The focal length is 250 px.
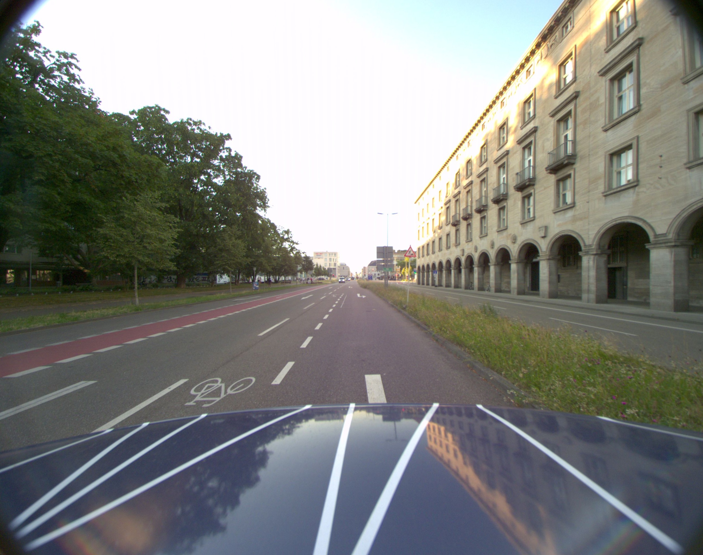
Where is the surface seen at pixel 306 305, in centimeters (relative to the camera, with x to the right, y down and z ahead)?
(-293, 158, 1540)

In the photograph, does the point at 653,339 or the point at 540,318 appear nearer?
the point at 653,339

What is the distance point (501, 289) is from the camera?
25.9 m

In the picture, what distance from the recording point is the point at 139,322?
10363mm

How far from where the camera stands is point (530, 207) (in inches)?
835

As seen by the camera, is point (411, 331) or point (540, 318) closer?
point (411, 331)

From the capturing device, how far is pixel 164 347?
641cm

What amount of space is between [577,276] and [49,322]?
32304 millimetres

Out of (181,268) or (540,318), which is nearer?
(540,318)

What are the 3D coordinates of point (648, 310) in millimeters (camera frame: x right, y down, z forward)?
(14825, 1493, 12368)

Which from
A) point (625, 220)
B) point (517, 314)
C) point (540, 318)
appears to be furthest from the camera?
point (625, 220)

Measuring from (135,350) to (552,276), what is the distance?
948 inches

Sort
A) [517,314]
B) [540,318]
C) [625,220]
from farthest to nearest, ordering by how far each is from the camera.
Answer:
[625,220], [517,314], [540,318]

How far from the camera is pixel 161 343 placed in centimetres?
680

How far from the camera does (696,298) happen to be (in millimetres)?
13069

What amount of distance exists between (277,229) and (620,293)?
64174mm

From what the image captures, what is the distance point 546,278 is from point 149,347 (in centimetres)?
2377

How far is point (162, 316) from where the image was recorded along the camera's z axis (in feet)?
39.6

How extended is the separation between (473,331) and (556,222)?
17501mm

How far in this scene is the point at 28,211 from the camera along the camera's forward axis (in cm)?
1022

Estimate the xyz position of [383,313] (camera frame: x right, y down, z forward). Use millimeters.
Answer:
(1372, 1501, 11189)

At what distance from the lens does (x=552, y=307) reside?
15504 millimetres

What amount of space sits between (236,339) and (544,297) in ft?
71.9
